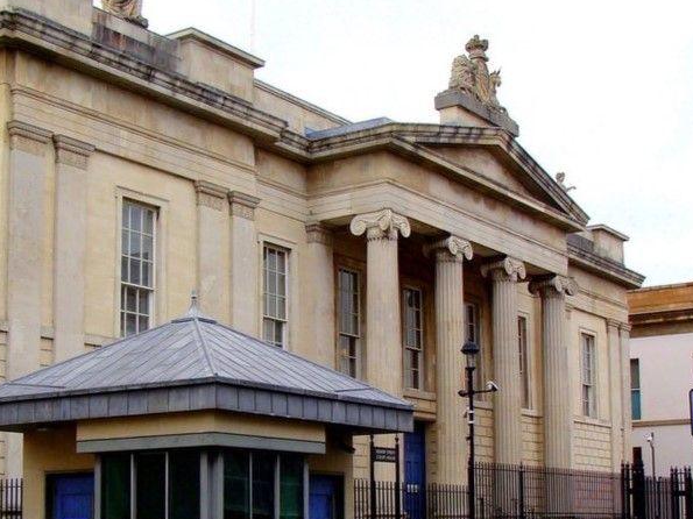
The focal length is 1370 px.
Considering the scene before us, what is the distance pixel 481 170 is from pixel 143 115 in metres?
11.5

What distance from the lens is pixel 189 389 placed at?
16.2 meters

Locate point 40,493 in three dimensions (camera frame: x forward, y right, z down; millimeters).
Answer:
(18313, -4128, 3164)

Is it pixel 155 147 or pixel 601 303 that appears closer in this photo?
pixel 155 147

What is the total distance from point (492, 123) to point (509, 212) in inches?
101

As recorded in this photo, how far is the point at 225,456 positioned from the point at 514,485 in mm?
22463

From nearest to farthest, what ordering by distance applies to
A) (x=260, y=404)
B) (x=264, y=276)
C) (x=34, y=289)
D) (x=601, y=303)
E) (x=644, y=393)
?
(x=260, y=404) → (x=34, y=289) → (x=264, y=276) → (x=601, y=303) → (x=644, y=393)

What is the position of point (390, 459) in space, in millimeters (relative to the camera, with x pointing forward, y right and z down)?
(26310, 848, 3833)

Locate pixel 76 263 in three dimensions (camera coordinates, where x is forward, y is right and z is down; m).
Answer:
(27.29, -5.42, 0.08)

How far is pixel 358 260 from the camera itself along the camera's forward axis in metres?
36.6

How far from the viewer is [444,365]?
3539 cm

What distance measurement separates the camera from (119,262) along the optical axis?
1128 inches

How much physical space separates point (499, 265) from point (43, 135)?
52.9 feet

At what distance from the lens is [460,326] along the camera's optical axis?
35.8 meters

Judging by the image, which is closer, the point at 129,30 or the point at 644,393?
the point at 129,30

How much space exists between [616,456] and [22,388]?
36214 millimetres

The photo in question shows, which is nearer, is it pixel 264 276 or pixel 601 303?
pixel 264 276

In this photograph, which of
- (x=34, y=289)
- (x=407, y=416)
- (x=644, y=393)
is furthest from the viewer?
(x=644, y=393)

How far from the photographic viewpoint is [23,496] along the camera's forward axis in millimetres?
18398

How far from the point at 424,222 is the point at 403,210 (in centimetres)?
100

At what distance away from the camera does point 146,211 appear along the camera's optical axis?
2982cm

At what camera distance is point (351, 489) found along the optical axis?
20.1m

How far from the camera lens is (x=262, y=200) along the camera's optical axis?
33.3m
